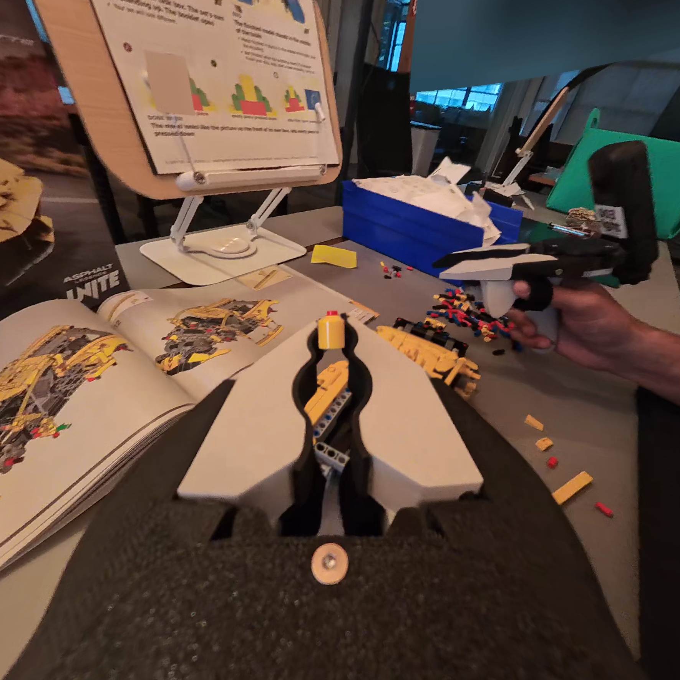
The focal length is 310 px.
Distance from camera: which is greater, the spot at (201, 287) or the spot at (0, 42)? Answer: The spot at (201, 287)
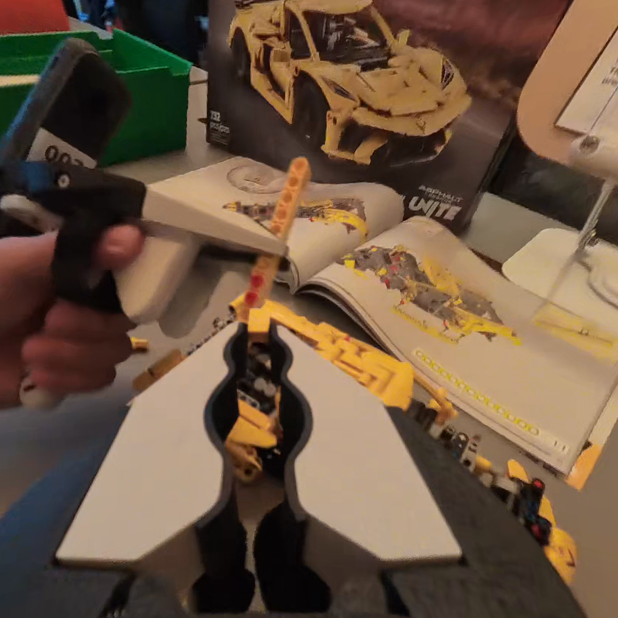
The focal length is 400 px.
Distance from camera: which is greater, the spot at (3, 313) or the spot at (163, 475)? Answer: The spot at (3, 313)
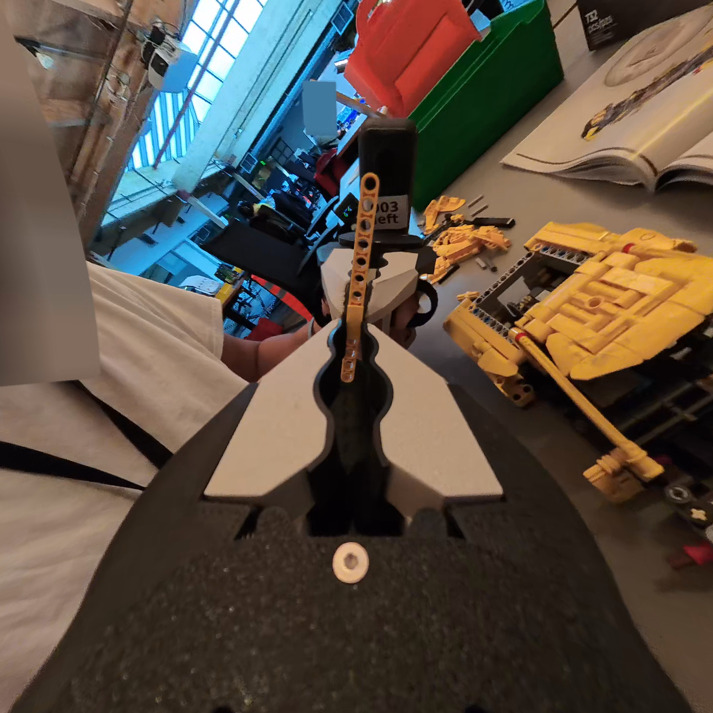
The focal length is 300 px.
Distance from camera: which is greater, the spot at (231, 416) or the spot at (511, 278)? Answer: The spot at (511, 278)
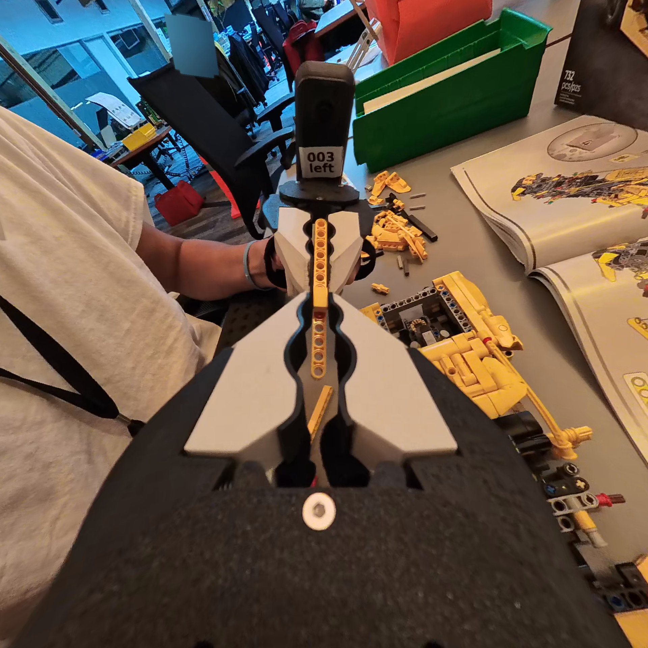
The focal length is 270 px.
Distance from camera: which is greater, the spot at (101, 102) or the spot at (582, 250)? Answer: The spot at (101, 102)
